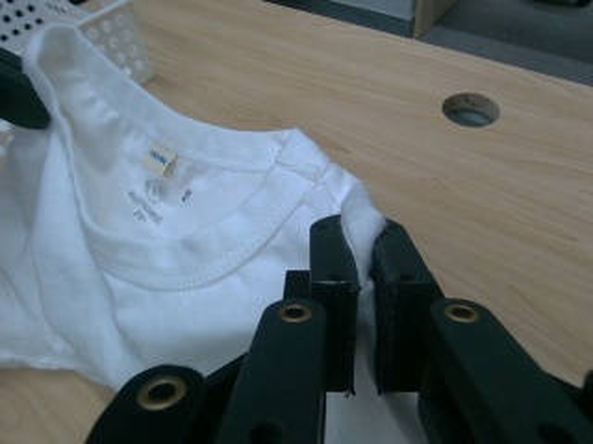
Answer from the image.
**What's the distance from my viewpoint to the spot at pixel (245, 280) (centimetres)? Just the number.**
13.2

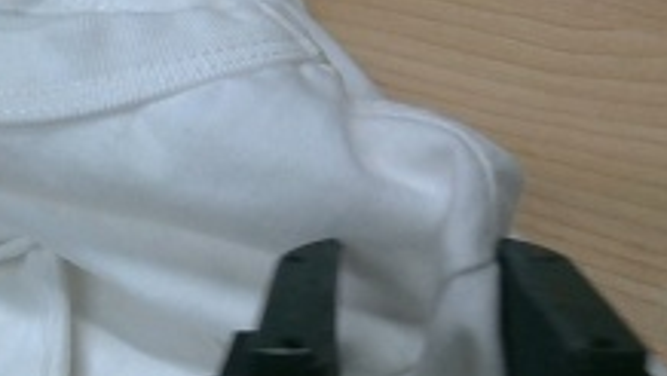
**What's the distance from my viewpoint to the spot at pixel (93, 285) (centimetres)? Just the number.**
14.5

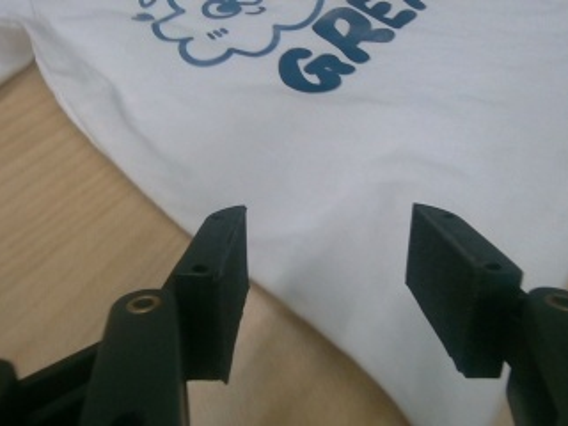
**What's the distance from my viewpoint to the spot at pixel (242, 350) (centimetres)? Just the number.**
14.0

